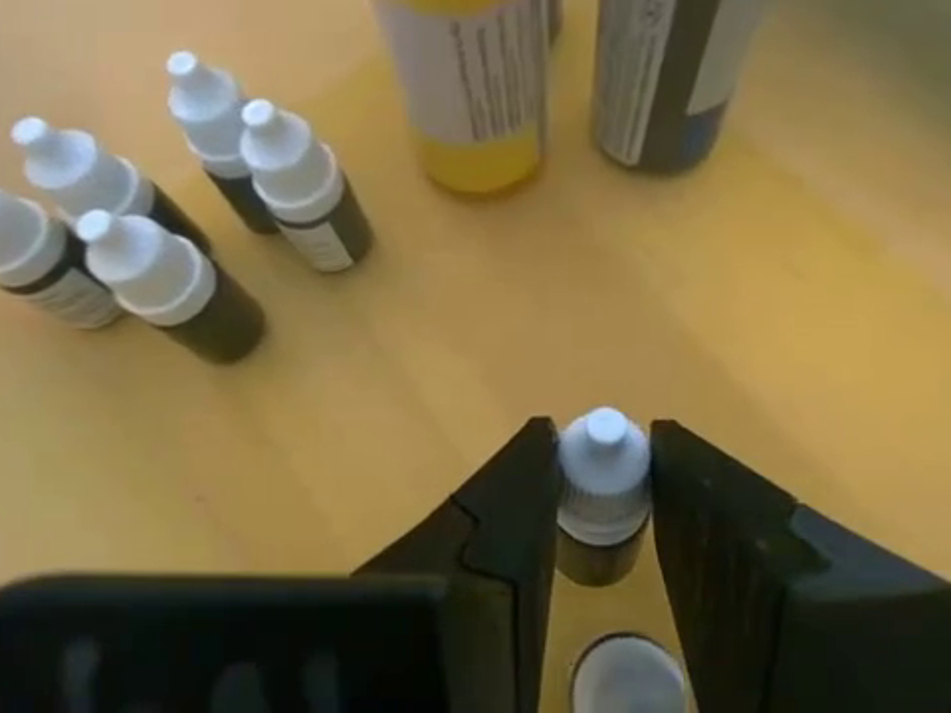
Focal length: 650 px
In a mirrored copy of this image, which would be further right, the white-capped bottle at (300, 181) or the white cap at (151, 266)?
The white cap
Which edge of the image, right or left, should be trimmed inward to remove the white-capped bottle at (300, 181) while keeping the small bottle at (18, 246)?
Right
